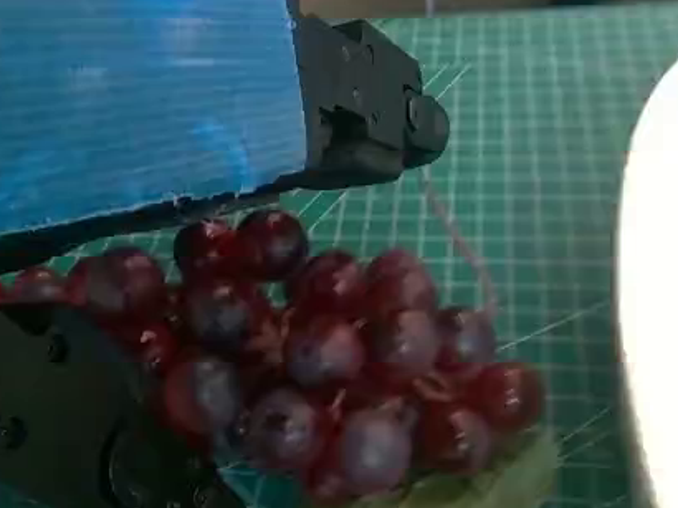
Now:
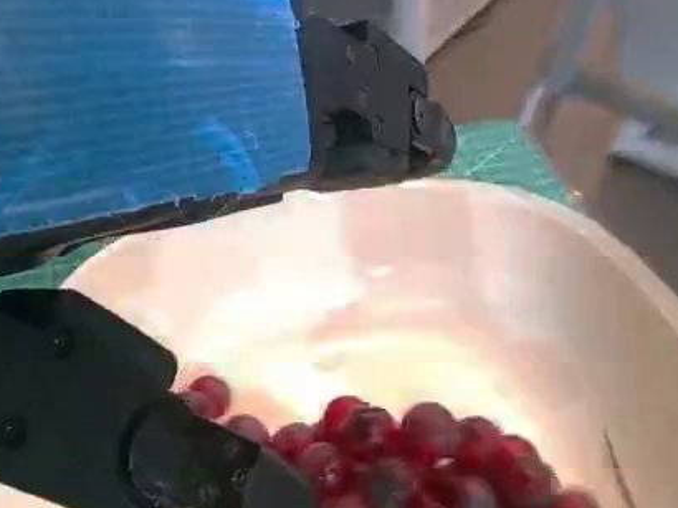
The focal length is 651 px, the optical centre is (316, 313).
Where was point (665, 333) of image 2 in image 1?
out of view
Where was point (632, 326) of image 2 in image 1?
out of view
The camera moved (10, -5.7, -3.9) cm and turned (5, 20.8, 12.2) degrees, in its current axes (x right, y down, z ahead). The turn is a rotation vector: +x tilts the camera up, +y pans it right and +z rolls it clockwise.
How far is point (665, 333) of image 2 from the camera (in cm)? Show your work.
In image 1: out of view, so can't triangulate
Estimated depth ≈ 23.0 cm
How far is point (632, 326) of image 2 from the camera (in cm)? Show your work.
In image 1: out of view, so can't triangulate
Estimated depth ≈ 24.2 cm
